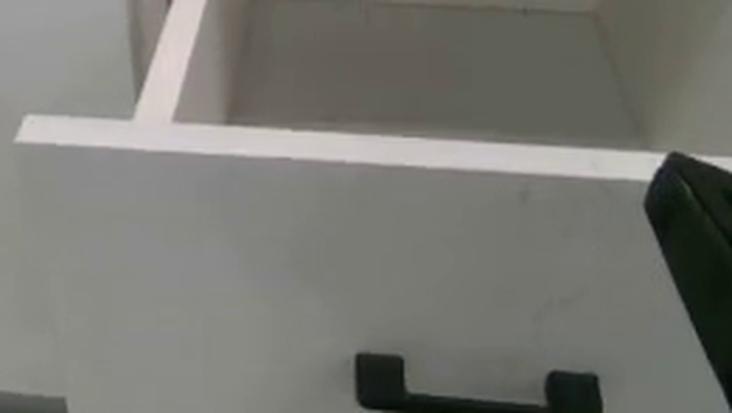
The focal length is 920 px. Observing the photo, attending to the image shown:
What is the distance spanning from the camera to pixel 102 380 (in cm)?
38.6

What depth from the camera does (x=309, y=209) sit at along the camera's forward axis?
340 millimetres

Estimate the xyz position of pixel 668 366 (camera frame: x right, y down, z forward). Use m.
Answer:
(0.120, 0.065, 0.386)

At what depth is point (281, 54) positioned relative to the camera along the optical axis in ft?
2.25

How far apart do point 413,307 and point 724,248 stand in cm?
25.2

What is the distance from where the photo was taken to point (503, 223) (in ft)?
1.14

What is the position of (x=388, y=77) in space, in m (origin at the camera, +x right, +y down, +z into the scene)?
(0.013, -0.092, 0.679)

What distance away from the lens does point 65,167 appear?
0.33m

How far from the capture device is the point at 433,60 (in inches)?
27.51

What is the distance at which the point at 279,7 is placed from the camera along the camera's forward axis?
73.3 cm

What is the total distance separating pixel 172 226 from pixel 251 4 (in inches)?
16.39

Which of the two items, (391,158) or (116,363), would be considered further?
(116,363)

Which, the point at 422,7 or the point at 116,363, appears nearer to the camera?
the point at 116,363

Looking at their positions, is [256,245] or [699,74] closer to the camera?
[256,245]

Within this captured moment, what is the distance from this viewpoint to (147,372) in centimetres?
38.4

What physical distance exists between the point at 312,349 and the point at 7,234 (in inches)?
12.83

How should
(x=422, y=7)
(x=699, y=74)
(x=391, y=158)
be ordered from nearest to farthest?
1. (x=391, y=158)
2. (x=699, y=74)
3. (x=422, y=7)

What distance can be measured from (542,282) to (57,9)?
0.32 m

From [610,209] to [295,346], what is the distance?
0.13 m

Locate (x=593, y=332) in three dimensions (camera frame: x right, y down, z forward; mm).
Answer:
(88, 51, 375)

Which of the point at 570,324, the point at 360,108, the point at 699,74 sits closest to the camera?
the point at 570,324

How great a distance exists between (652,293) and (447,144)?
98 mm

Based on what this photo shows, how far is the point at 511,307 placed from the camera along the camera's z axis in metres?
0.37
